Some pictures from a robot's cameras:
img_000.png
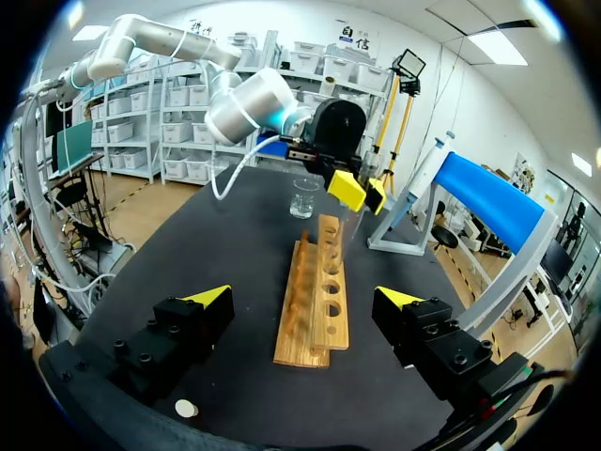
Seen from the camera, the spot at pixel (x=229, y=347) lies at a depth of 20.0 cm.
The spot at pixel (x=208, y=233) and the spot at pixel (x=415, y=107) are 261.7 cm apart.
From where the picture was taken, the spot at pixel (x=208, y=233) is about 38.0 cm away.
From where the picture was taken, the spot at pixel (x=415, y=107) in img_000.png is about 189.9 cm away.
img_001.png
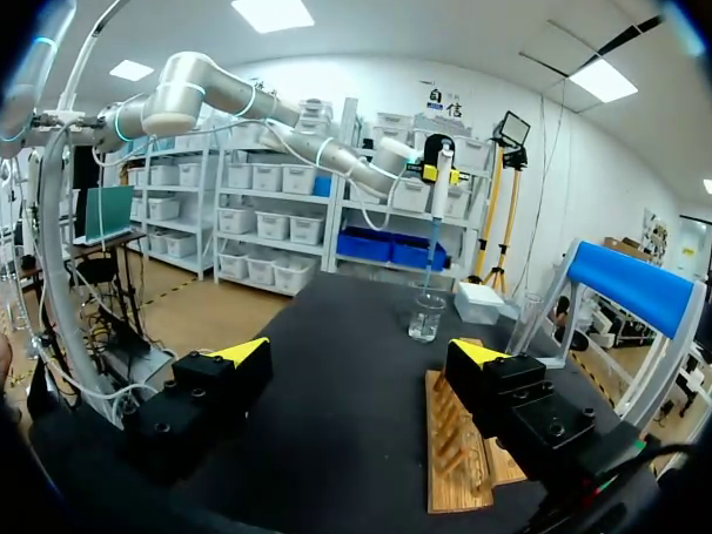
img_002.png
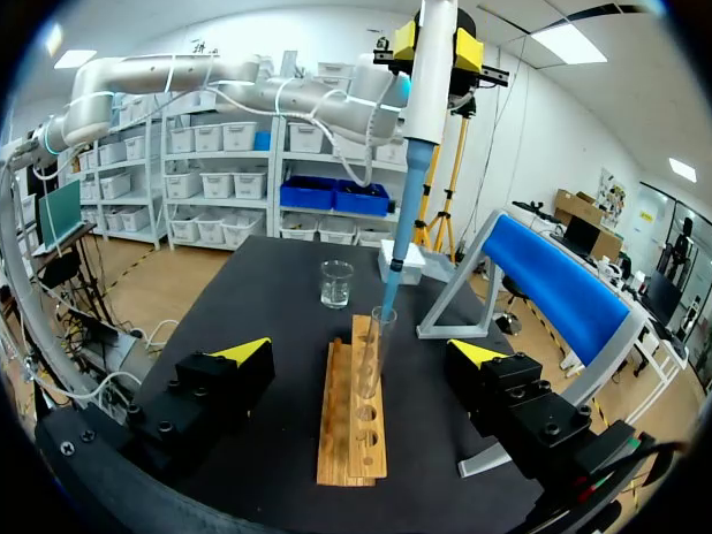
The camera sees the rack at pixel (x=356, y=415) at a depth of 22.2 cm.
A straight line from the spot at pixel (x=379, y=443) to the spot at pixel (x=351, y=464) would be 3.7 cm long.
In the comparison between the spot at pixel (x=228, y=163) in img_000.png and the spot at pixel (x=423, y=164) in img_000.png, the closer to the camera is the spot at pixel (x=423, y=164) in img_000.png.
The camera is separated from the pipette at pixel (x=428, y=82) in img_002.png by 10.5 cm.
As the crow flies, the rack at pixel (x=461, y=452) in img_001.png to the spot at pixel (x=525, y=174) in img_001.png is 268.3 cm.
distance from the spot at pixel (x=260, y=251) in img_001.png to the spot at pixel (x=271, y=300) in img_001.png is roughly 51.9 cm
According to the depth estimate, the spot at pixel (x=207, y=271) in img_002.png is 180.3 cm from the camera.
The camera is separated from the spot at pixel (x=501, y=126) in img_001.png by 129.8 cm.
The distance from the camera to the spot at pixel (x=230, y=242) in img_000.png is 37.0 cm.
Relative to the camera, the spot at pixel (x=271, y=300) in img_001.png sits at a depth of 214.4 cm.
